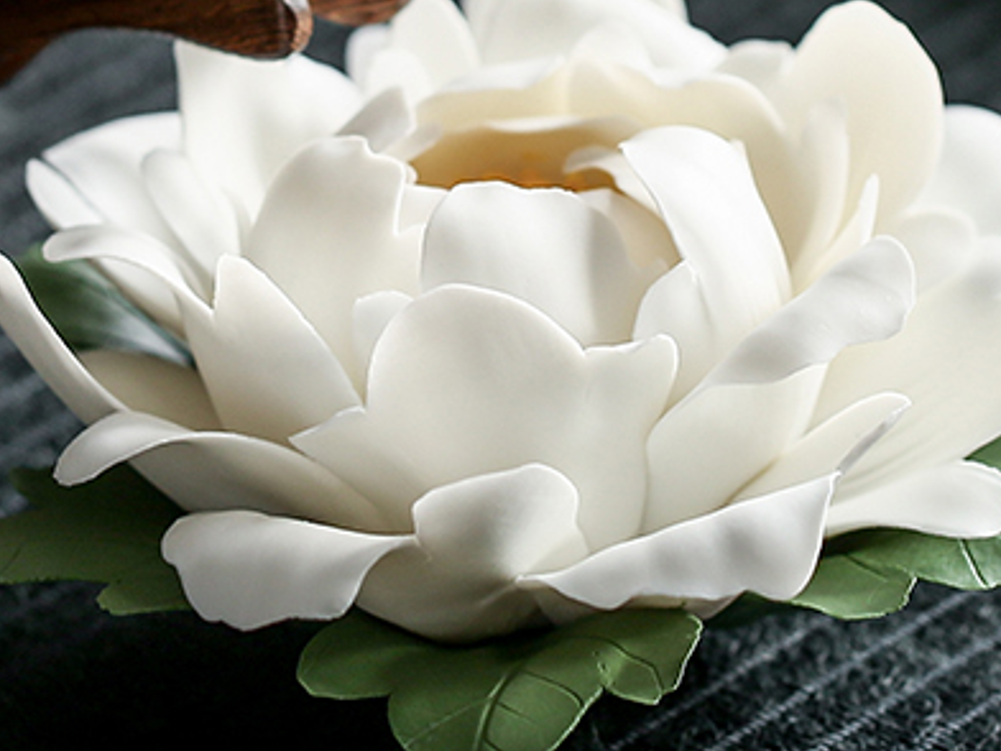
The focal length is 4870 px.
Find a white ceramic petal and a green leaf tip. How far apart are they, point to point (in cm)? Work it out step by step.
White ceramic petal: pixel (499, 407), depth ~ 43.3 cm
Green leaf tip: pixel (496, 683), depth ~ 44.6 cm
Difference in the image plane ~ 2.6 cm
Depth difference = 44.6 - 43.3 = 1.3 cm
Distance = sqrt(difference in the image plane**2 + depth difference**2) = sqrt(2.6**2 + 1.3**2) = 2.9 cm
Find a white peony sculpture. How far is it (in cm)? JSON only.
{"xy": [550, 341], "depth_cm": 42.9}
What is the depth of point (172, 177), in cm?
46.7
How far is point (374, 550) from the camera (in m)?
0.434
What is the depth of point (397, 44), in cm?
47.9
